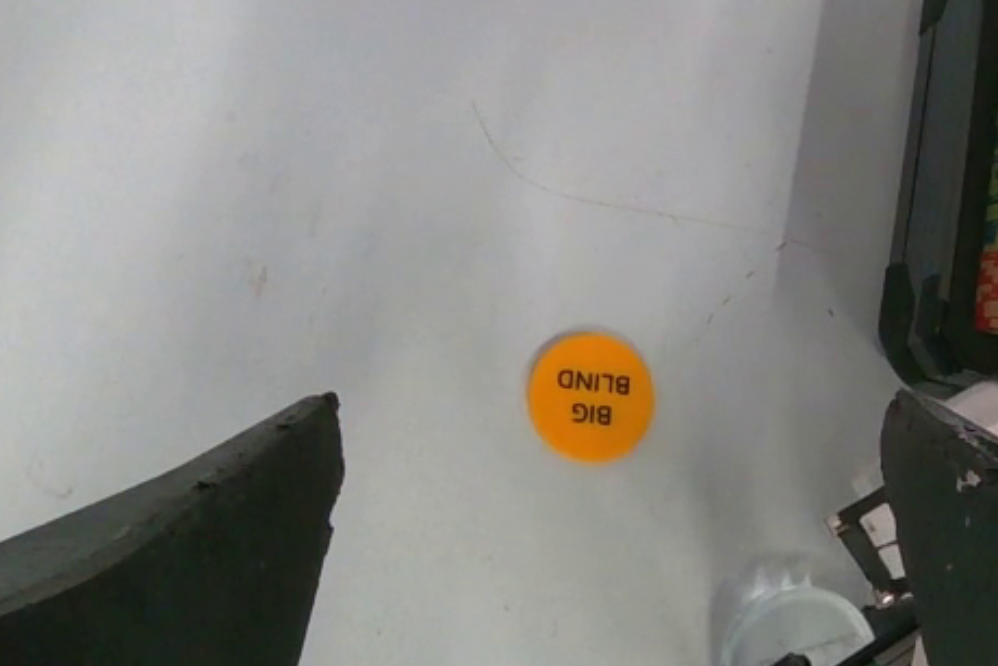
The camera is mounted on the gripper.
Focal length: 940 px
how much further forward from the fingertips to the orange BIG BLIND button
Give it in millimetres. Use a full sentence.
In the pointing direction, the distance still to close between the jaws and the orange BIG BLIND button is 125mm.

